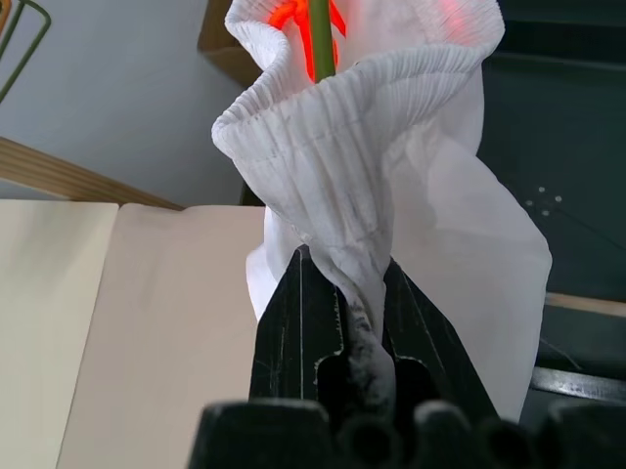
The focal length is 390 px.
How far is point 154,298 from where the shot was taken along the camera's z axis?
41.7 centimetres

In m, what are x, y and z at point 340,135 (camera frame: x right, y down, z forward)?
(0.005, -0.015, 0.060)

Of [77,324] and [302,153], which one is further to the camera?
[77,324]

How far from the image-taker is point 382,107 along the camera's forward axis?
6.7cm

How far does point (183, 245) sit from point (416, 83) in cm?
38.4

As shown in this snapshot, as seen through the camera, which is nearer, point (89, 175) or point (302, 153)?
point (302, 153)

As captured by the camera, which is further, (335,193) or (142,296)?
(142,296)

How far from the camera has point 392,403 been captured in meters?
0.06

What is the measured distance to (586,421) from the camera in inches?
1.90

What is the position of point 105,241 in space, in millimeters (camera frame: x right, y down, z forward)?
(-256, 11, 481)

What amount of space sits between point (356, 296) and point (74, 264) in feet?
1.74

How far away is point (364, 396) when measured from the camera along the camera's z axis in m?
0.06

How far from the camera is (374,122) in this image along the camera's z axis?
0.06 metres

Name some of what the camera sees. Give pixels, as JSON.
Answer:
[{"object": "thin olive wire hanger", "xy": [322, 33]}]

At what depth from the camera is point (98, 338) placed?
0.44 meters

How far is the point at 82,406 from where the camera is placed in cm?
41.8

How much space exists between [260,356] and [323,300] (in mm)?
14
